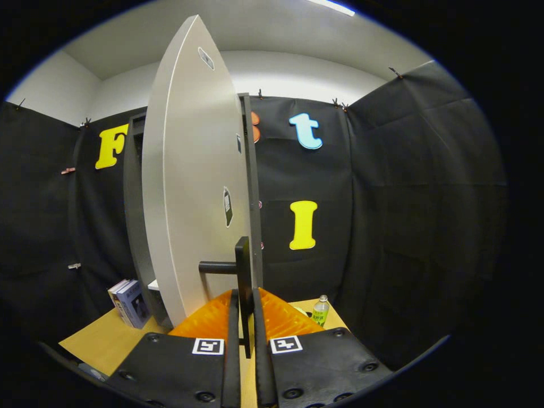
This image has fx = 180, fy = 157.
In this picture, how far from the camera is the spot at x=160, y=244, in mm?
91 mm.
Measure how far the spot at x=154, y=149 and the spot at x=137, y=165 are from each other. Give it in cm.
46.0 cm.
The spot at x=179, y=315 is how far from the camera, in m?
0.090 m.
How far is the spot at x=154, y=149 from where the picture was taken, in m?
0.091 m.
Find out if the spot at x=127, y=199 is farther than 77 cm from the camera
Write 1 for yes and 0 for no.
0
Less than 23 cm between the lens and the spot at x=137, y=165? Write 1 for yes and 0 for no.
0
